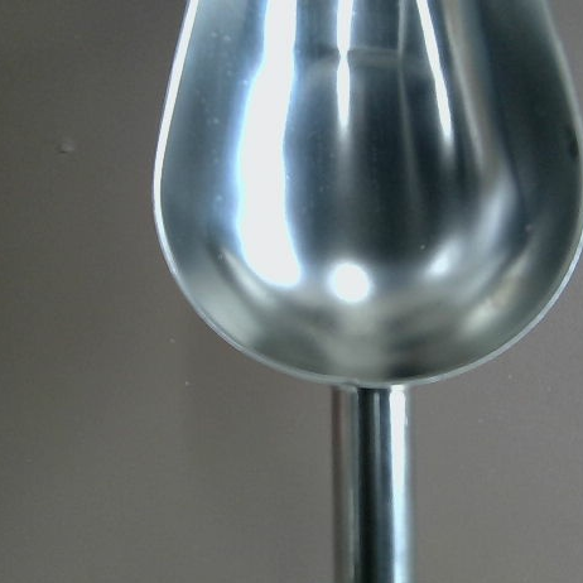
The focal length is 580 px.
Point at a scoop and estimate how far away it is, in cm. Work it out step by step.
Position in the image: (374, 176)
Endpoints: (191, 302), (553, 302)
Apparent size = 553 − 191 = 362 px
Physical size ≈ 8.3 cm
Distance from the camera = focal length × physical size ÷ apparent size = 580 × 8.3 ÷ 362 = 13.3 cm
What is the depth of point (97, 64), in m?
0.252
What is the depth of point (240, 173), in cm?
13.4
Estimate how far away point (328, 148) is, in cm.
13.6
